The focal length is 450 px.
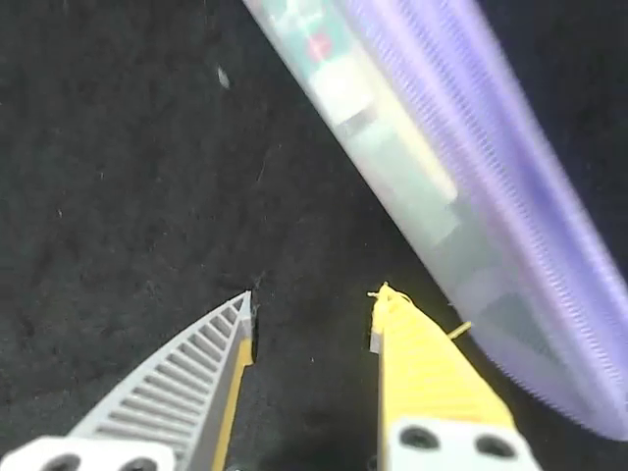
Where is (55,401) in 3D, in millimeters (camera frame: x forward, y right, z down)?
(236, -131, 91)

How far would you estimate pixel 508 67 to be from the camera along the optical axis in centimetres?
21.8

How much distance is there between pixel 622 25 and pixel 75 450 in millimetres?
278

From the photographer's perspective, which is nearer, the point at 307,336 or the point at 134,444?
the point at 134,444

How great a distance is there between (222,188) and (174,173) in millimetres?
25

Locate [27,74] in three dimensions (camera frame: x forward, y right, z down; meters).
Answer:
(0.217, -0.134, -0.076)

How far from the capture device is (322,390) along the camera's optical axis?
0.239m

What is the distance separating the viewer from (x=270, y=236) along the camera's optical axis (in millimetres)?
230

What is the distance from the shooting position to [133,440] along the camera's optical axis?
0.080 meters

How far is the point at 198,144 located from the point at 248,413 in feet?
0.472

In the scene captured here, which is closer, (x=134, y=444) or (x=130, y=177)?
(x=134, y=444)

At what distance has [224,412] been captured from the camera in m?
0.101

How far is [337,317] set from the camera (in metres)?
0.235

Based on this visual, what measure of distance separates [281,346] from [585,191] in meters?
0.174

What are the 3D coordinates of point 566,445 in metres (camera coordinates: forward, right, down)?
(0.242, 0.143, 0.118)

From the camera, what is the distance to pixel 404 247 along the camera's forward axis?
0.230 metres

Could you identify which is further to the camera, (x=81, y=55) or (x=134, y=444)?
(x=81, y=55)

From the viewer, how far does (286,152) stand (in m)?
0.225

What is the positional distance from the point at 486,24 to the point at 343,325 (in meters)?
0.164

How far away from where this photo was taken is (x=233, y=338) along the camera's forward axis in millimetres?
114

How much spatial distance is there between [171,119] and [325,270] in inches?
4.29
